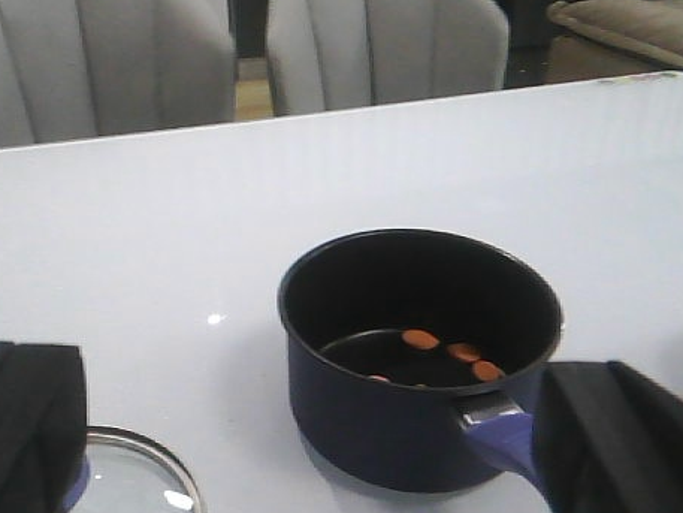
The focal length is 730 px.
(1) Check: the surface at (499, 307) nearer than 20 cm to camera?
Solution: No.
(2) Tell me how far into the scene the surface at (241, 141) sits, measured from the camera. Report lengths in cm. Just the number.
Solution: 87.5
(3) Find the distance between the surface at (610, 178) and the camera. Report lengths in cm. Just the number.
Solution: 80.0
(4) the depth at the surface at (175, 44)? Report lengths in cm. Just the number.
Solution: 126.1
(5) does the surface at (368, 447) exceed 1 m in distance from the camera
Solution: No.
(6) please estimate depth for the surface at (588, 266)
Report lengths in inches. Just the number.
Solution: 25.3
